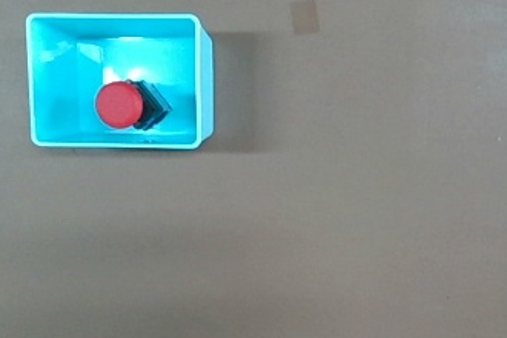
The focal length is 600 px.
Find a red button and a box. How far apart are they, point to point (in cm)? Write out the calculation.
Red button: pixel (120, 99), depth ~ 47.9 cm
Box: pixel (79, 53), depth ~ 54.9 cm
Gap in the image plane ~ 8.5 cm
Depth gap = 54.9 - 47.9 = 7.0 cm
Total distance = sqrt(gap in the image plane**2 + depth gap**2) = sqrt(8.5**2 + 7.0**2) = 11.0 cm
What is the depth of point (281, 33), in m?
0.546
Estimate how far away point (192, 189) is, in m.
0.566
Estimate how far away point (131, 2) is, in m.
0.547
